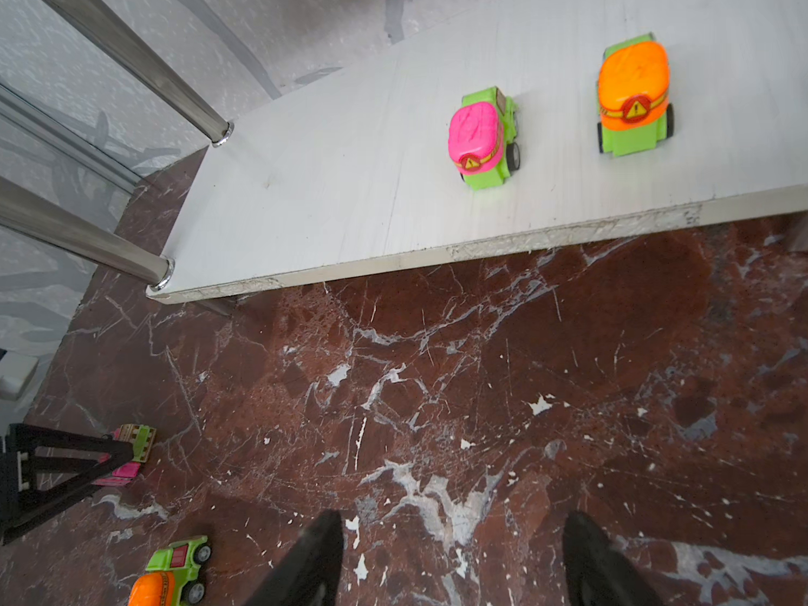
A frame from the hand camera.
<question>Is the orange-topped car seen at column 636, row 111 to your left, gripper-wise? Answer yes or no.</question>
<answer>No</answer>
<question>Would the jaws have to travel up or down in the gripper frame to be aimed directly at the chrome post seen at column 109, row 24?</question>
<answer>Up</answer>
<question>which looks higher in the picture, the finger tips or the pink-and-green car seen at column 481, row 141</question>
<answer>The pink-and-green car seen at column 481, row 141</answer>
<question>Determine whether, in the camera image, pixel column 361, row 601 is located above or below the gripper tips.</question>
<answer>Below</answer>
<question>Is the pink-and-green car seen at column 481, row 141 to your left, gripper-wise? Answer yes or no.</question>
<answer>No</answer>
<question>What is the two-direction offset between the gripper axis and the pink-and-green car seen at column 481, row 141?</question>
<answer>Right by 0.7 inches and up by 3.1 inches</answer>
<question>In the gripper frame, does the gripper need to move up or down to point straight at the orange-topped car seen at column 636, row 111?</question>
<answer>Up</answer>
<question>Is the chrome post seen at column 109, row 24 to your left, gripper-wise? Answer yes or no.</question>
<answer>Yes</answer>
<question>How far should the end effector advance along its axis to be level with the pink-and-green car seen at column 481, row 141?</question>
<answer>5.0 inches</answer>
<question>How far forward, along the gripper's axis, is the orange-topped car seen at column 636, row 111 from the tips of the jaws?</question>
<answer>4.0 inches</answer>
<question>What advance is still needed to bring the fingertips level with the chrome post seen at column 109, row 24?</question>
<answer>11.8 inches</answer>
